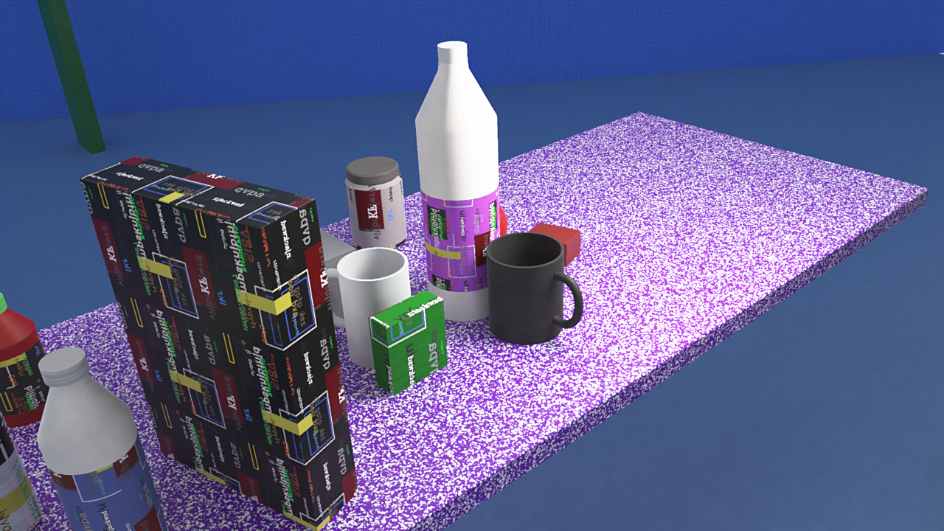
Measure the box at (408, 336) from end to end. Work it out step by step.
Actual size: about 8.9 cm
Edges: (404, 300), (414, 383)
Apparent size = sqrt((414 - 404)^2 + (383 - 300)^2) = 84 px
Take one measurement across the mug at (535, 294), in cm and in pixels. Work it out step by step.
Actual size: about 12.9 cm
Edges: (533, 232), (537, 344)
Apparent size = sqrt((537 - 533)^2 + (344 - 232)^2) = 112 px
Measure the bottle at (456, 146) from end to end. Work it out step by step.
Actual size: about 31.6 cm
Edges: (453, 41), (461, 320)
Apparent size = sqrt((461 - 453)^2 + (320 - 41)^2) = 279 px
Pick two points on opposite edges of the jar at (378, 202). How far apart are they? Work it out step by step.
Actual size: about 7.4 cm
Edges: (348, 205), (403, 200)
Apparent size = sqrt((403 - 348)^2 + (205 - 200)^2) = 55 px
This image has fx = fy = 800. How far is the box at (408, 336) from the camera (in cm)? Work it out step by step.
Depth = focal length * actual size / apparent size = 800 * 8.9 / 84 = 84.8 cm
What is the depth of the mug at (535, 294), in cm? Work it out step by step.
Depth = focal length * actual size / apparent size = 800 * 12.9 / 112 = 92.1 cm
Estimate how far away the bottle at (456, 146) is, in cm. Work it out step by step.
Depth = focal length * actual size / apparent size = 800 * 31.6 / 279 = 90.6 cm
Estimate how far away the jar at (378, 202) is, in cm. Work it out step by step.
Depth = focal length * actual size / apparent size = 800 * 7.4 / 55 = 107.6 cm
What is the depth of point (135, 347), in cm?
69.0
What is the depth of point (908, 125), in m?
3.443
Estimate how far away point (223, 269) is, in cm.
56.8
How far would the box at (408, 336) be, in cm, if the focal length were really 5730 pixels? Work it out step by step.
Depth = focal length * actual size / apparent size = 5730 * 8.9 / 84 = 607.1 cm
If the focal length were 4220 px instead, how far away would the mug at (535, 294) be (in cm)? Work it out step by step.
Depth = focal length * actual size / apparent size = 4220 * 12.9 / 112 = 486.1 cm
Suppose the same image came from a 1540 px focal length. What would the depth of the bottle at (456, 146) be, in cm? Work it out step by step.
Depth = focal length * actual size / apparent size = 1540 * 31.6 / 279 = 174.4 cm
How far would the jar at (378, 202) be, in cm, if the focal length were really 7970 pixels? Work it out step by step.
Depth = focal length * actual size / apparent size = 7970 * 7.4 / 55 = 1072.3 cm
